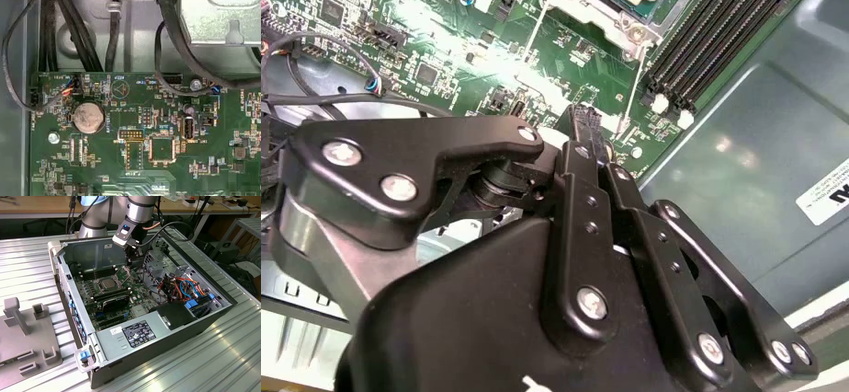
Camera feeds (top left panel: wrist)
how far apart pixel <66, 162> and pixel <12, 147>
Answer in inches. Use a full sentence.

The actual distance between pixel <66, 162> and pixel <12, 147> is close to 1.5 inches.

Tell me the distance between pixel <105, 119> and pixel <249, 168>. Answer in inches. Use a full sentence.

The Euclidean distance from pixel <105, 119> to pixel <249, 168> measures 4.0 inches.

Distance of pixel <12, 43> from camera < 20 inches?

yes

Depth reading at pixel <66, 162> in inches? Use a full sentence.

Along the camera's viewing axis, pixel <66, 162> is 9.8 inches out.

